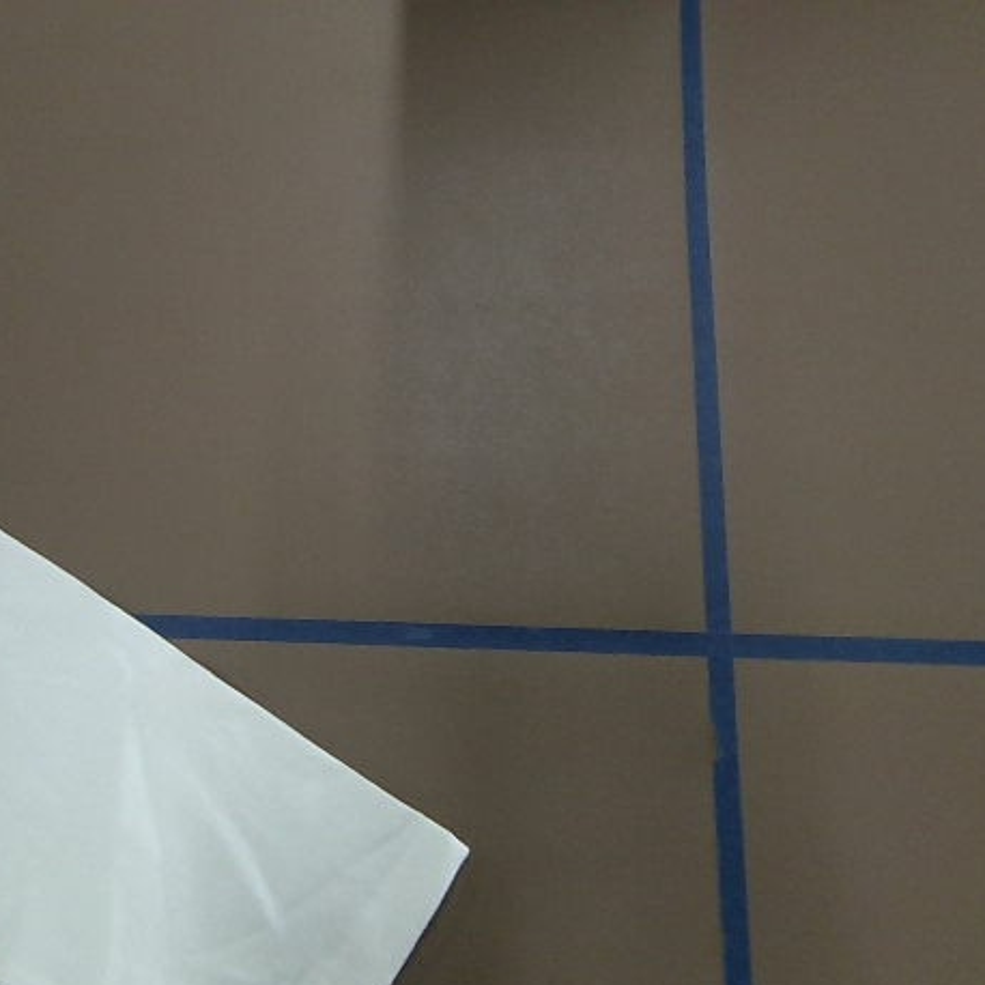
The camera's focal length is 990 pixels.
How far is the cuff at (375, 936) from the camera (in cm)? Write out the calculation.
Real span ≈ 2.4 cm
Edge pixels: (353, 922), (408, 956)
Span in the image = √((408 − 353)² + (956 − 922)²) = 65 px
Distance = focal length × real span / span in the image = 990 × 2.4 / 65 = 36.6 cm
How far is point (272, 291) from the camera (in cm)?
46.9
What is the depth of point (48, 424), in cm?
45.6
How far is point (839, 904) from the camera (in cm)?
36.4
